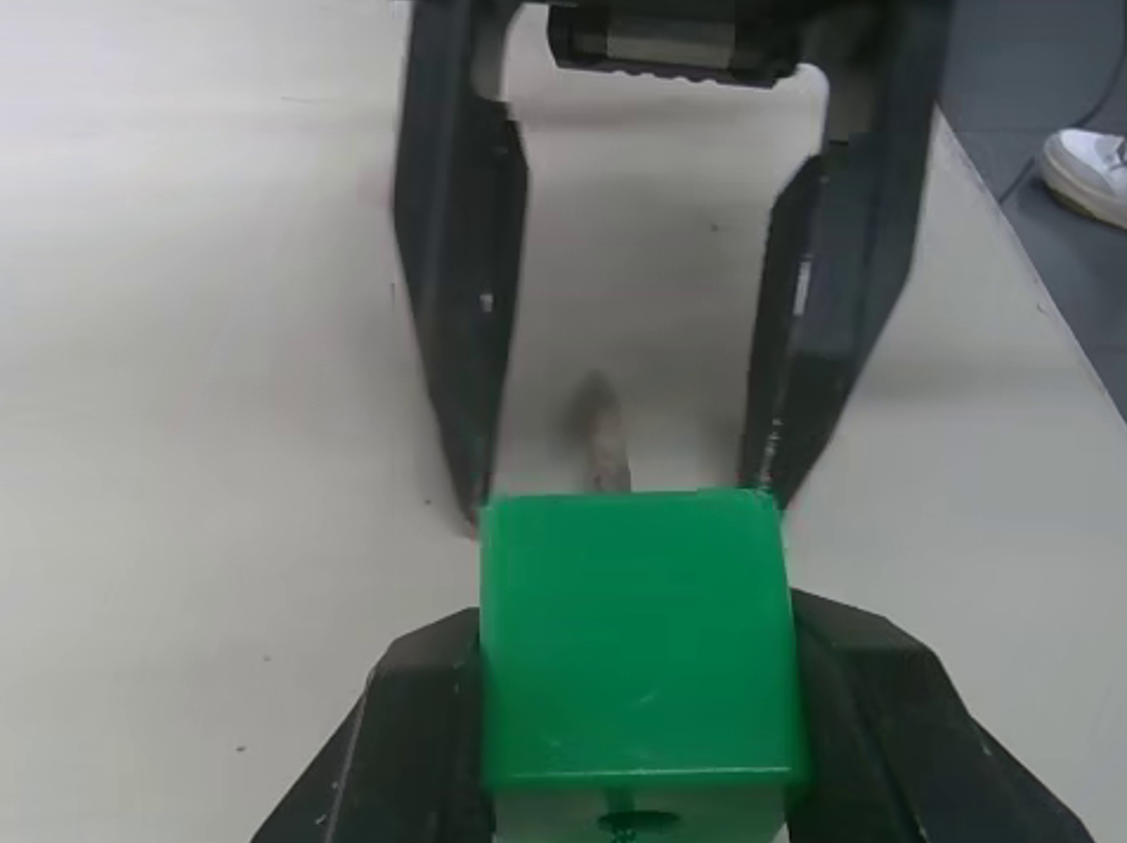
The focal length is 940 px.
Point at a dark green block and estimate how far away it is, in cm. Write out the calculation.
Location: (641, 652)
Endpoints: (486, 676), (797, 670)
Size in the image = √((797 − 486)² + (676 − 670)²) = 311 px
True size ≈ 2.7 cm
Distance = focal length × true size ÷ size in the image = 940 × 2.7 ÷ 311 = 8.2 cm
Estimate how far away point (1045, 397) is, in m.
0.15
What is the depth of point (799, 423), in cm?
11.5
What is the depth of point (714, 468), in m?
0.13
